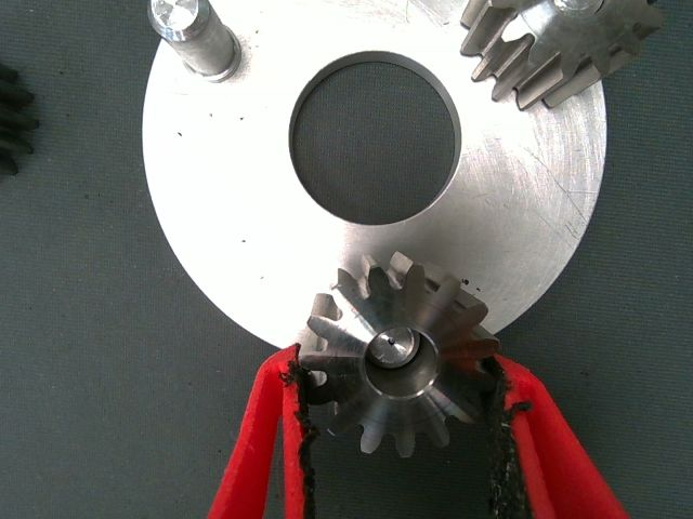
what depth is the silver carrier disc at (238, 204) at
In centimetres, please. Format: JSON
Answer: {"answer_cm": 12.3}
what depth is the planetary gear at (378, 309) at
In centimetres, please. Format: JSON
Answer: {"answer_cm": 8.5}
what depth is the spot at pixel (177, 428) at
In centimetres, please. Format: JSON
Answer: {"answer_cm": 13.5}
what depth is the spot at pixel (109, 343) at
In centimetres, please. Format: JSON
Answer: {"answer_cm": 13.2}
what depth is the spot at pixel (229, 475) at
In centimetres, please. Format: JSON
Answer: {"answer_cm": 6.6}
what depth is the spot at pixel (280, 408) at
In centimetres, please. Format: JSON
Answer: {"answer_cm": 8.3}
